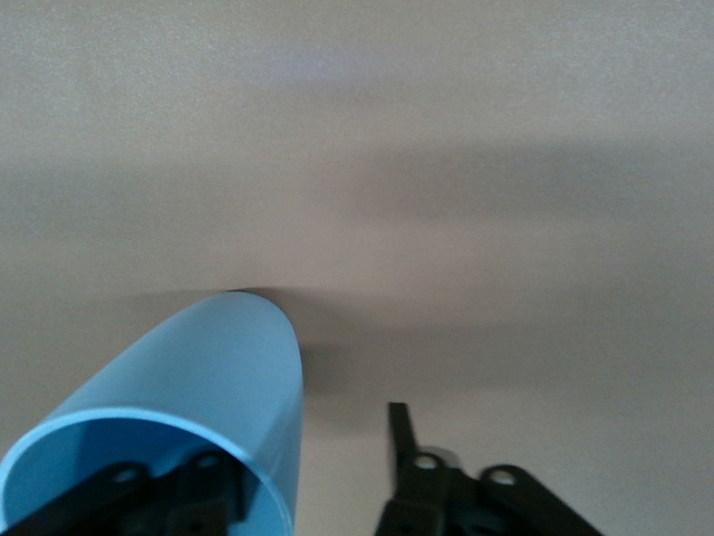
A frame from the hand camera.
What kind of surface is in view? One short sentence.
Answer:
It's a plain, smooth grey surface with soft shadows on it.
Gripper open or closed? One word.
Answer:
Open
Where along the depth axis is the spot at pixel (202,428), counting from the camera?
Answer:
About 10.3 cm.
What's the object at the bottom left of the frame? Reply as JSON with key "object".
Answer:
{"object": "light blue cup"}
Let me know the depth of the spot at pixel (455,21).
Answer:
About 16.5 cm.
